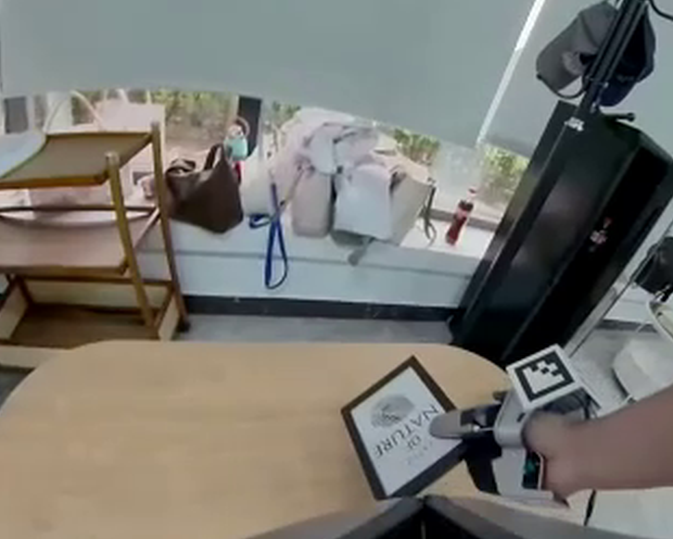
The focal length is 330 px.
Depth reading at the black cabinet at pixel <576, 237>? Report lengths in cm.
~80.4 cm
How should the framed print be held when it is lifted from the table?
Firmly by its frame edges.
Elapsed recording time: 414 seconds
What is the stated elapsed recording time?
The stated elapsed recording time is 414 seconds.
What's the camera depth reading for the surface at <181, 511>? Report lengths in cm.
~34.8 cm
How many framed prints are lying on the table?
There is one framed print on the table.
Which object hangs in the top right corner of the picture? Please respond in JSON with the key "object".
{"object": "cap"}
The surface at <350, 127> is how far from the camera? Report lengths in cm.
~104.6 cm
